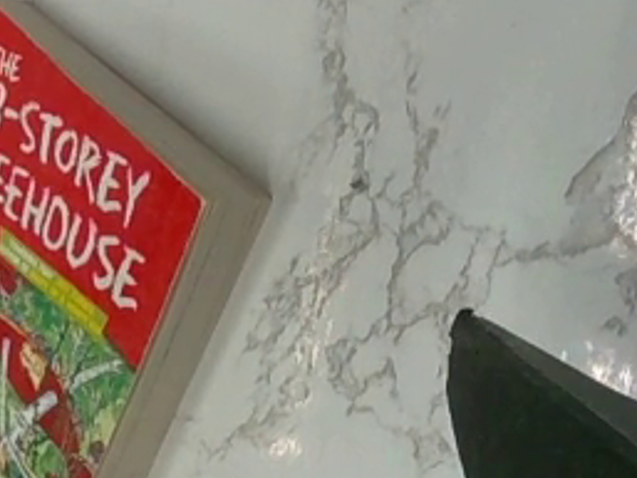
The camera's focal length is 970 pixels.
**Question:** Report the depth value at the spot at x=506, y=474. (in centimeters)
**Answer:** 12.8 centimetres

**Question:** Please tell me the depth of the spot at x=154, y=404 as seen from the camera. (in centimeters)
**Answer:** 26.0 centimetres

**Question:** Determine the distance from the spot at x=534, y=130 to the spot at x=422, y=8. (in centimeters)
**Answer:** 3.8 centimetres

**Question:** I'm wondering how far the spot at x=154, y=404 is from the spot at x=625, y=308. (in centimeters)
**Answer:** 12.6 centimetres

**Question:** Depth estimate for the spot at x=261, y=343, please. (in centimeters)
**Answer:** 25.0 centimetres

**Question:** When you look at this picture and think about how far things are from the camera, which would you say is nearer, the spot at x=625, y=308 or the spot at x=8, y=164?
**Answer:** the spot at x=625, y=308

**Question:** The spot at x=506, y=474 from the spot at x=261, y=343, distance? (in centimeters)
**Answer:** 12.8 centimetres

